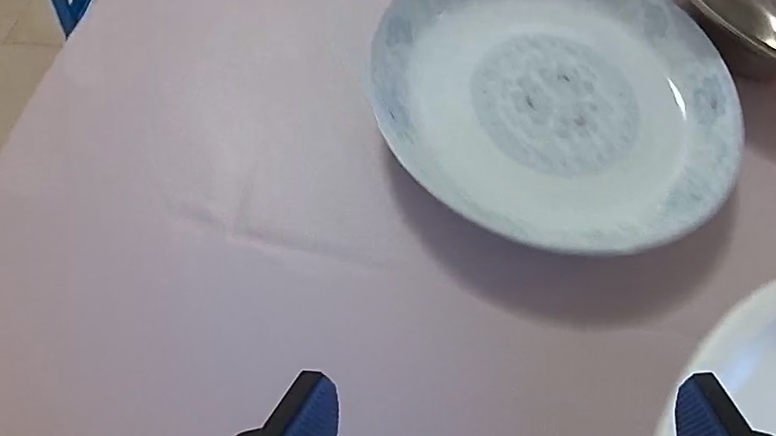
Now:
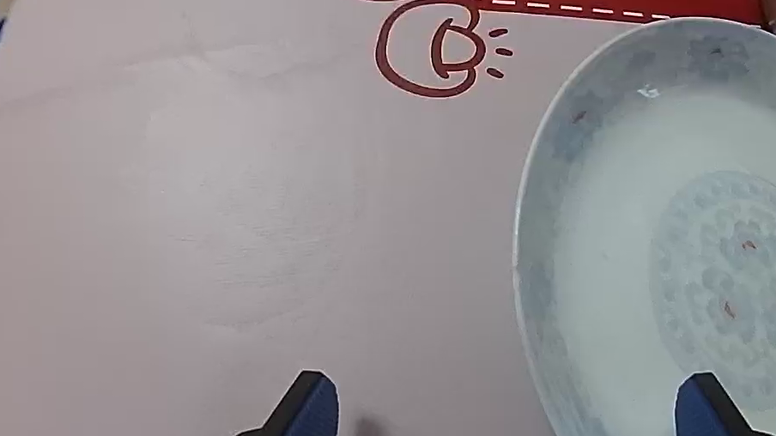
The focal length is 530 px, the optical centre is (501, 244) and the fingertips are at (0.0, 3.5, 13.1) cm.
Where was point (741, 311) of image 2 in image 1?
[540, 107]
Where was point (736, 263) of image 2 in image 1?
[548, 82]
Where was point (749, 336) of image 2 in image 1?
[540, 123]
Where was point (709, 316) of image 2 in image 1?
[512, 98]
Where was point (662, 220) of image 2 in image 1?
[504, 44]
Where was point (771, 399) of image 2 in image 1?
[544, 166]
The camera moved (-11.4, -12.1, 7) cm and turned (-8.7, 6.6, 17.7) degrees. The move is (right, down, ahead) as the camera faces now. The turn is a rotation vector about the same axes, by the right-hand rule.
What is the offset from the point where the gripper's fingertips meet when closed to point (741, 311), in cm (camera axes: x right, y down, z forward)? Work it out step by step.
Match in image 1: (540, 107)
Lens distortion: noticeable, but triangulation still works here
Corrected for the turn = (540, 107) rotated by (8.7, -6.6, -17.7) degrees = (421, 21)
Parallax in x = 421 - 741 = -320 px
Pixels from centre = 421 - 501 = -80 px
Depth = (focal length · move right - pixels from centre · move ahead) / parallax = (530 · (-11.4) - (-80) · 7) / (-320) = (-6042 - (-560)) / (-320) = -5482 / (-320) = 17.1 cm
Right of the camera ≈ 8.4 cm
Down from the camera ≈ 2.4 cm
From the fingertips = (right, down, depth) - fingertips = (8.4, 2.4, 17.1) - (0.0, 3.5, 13.1) = (8.4, -1.1, 4.0) cm
Between the fingers? no
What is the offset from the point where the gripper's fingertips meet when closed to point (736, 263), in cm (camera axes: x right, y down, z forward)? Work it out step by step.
Match in image 1: (548, 82)
Lens distortion: noticeable, but triangulation still works here
Corrected for the turn = (548, 82) rotated by (8.7, -6.6, -17.7) degrees = (421, -8)
Parallax in x = 421 - 736 = -315 px
Pixels from centre = 421 - 501 = -80 px
Depth = (focal length · move right - pixels from centre · move ahead) / parallax = (530 · (-11.4) - (-80) · 7) / (-315) = (-6042 - (-560)) / (-315) = -5482 / (-315) = 17.4 cm
Right of the camera ≈ 8.3 cm
Down from the camera ≈ 0.7 cm
From the fingertips = (right, down, depth) - fingertips = (8.3, 0.7, 17.4) - (0.0, 3.5, 13.1) = (8.3, -2.8, 4.3) cm
Between the fingers? no
